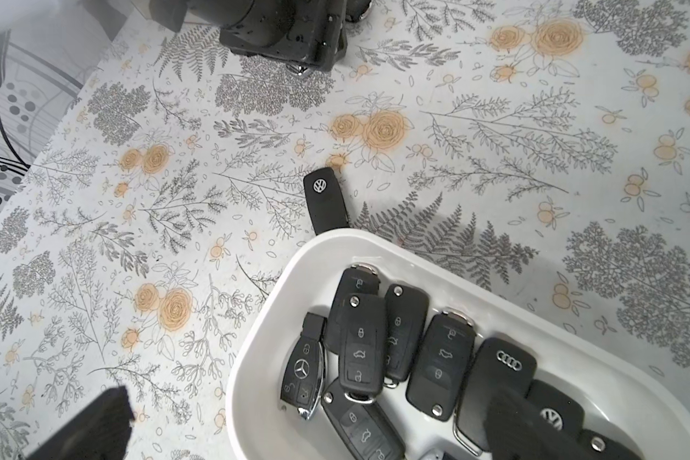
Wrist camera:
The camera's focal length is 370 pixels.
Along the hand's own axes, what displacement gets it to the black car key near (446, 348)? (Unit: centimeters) Move 9.8 cm right, 11.8 cm down and 12.9 cm forward.
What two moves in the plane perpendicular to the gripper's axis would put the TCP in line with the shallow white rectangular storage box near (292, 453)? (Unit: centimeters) You'd move 1.2 cm left and 19.0 cm down.
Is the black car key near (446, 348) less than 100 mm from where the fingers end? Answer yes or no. no
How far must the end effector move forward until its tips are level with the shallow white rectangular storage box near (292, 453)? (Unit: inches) Close to 4.0 in.
